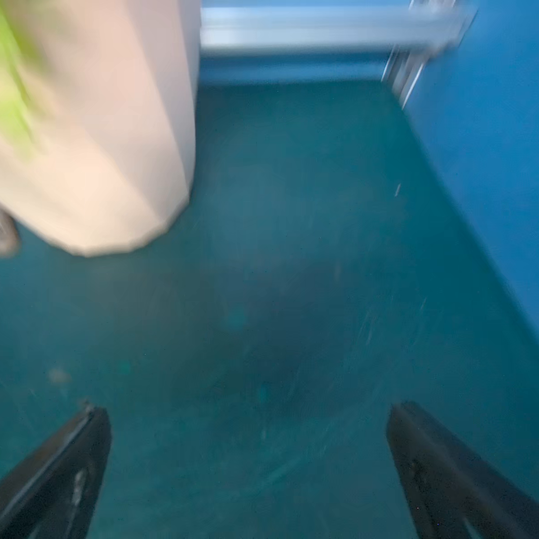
what is distance of the ribbed flower pot at (x=101, y=139) to the camera
Answer in millimetres.
161 mm
Is it a move to the right to line the TCP up with the ribbed flower pot at (x=101, y=139)? Answer yes or no.
No
In the wrist cam view, is the ribbed flower pot at (x=101, y=139) up or down from where the gripper points, and by how much (millimetres)?
Up: 71 mm
